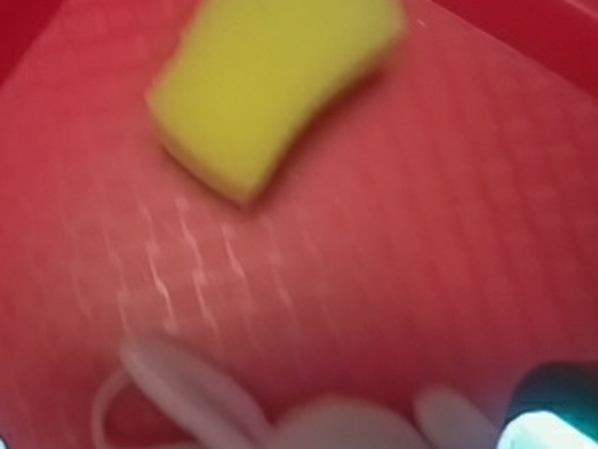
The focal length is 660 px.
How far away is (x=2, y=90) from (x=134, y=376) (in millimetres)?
71

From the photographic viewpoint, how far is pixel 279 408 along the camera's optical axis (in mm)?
135

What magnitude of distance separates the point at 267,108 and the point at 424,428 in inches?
2.49

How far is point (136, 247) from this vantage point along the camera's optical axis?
13.7 centimetres

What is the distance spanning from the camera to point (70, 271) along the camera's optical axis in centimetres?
13.5

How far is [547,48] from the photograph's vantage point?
0.15 metres

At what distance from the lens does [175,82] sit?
0.12 metres

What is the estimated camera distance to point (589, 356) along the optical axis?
0.14 metres

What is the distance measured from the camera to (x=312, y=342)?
0.452 ft

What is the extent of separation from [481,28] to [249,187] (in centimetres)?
7.3

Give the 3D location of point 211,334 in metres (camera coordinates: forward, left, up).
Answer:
(0.136, 0.018, -0.023)

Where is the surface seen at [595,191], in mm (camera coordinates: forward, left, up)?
(150, -66, 7)

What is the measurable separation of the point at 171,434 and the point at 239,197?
1.92 inches

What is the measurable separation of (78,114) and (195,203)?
0.03m

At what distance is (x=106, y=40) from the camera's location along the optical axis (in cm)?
14.4

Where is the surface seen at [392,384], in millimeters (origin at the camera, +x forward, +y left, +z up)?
(138, -19, -33)

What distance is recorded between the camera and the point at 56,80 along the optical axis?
5.58 inches

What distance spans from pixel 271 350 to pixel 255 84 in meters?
0.06
